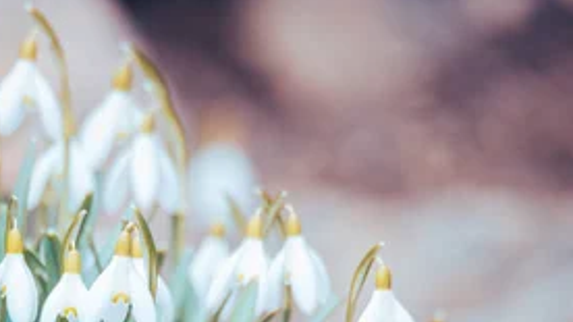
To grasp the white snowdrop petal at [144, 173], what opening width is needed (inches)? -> 0.3 inches
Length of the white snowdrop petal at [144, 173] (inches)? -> 0.8 inches
